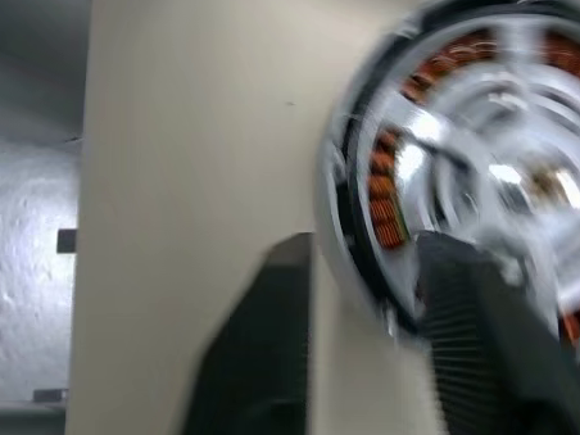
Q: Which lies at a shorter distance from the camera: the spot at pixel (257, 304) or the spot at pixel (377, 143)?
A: spot at pixel (257, 304)
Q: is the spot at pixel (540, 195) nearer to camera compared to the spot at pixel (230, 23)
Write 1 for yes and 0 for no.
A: 1
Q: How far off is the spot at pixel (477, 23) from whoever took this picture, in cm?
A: 11.7
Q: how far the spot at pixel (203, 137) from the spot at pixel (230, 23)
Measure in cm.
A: 3.5
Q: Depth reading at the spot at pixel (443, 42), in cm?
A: 11.7
